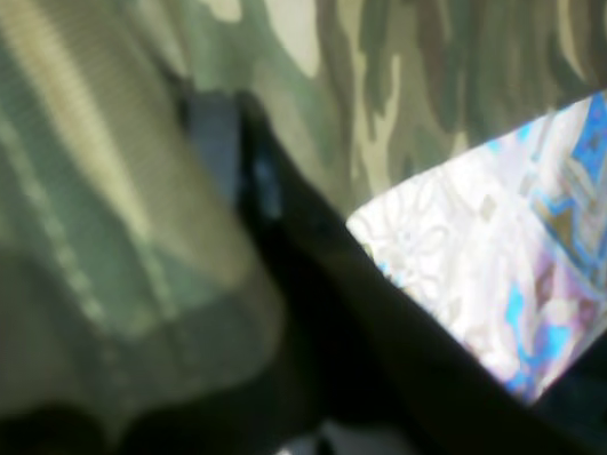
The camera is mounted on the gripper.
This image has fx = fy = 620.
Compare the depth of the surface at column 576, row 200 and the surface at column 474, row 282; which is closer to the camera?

the surface at column 474, row 282

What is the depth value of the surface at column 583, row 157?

about 20.1 cm

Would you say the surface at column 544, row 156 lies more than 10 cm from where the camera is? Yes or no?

yes

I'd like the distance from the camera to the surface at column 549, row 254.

about 19.8 cm

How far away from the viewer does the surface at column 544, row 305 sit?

about 20.0 cm

